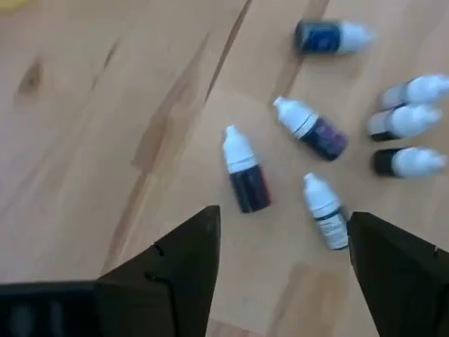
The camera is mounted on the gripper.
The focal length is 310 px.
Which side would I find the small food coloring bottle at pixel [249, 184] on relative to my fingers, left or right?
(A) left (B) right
A
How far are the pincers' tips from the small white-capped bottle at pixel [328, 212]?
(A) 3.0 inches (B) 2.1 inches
A
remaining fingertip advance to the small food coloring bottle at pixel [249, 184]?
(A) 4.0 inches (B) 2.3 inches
B
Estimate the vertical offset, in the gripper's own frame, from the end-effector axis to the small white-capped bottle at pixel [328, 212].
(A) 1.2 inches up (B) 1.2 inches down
B
